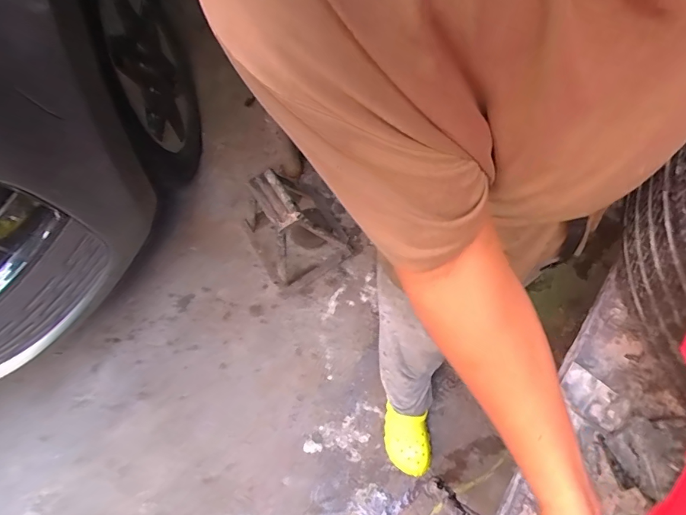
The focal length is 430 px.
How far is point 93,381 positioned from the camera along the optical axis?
1.373 m

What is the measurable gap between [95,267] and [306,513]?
845mm

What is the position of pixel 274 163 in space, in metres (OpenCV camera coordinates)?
(-0.248, -0.346, 1.615)

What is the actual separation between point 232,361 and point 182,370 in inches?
5.64

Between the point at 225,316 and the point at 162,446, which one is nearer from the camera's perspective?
the point at 162,446

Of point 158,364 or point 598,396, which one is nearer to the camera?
point 598,396

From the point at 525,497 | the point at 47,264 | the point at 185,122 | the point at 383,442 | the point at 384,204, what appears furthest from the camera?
the point at 185,122

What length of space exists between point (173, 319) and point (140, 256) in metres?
0.223

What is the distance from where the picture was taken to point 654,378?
574 millimetres

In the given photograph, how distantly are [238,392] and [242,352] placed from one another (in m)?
0.119

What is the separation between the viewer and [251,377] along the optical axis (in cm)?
131.6

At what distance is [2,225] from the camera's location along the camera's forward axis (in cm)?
95.0

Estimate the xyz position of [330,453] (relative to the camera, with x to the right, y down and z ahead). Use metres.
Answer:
(-0.032, 0.557, 1.229)

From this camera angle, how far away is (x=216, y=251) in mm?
1496

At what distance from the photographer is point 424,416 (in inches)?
45.97

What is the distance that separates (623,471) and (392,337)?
40.5 cm

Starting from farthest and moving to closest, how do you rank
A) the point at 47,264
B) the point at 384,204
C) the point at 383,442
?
the point at 383,442, the point at 47,264, the point at 384,204

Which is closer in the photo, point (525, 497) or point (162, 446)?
point (525, 497)

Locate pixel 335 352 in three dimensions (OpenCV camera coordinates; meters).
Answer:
(-0.020, 0.291, 1.331)

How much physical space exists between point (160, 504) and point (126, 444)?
7.48 inches

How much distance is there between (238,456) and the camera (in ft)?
4.011

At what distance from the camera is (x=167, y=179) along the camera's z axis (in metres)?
1.425

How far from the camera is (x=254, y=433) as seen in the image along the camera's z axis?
1.242 m
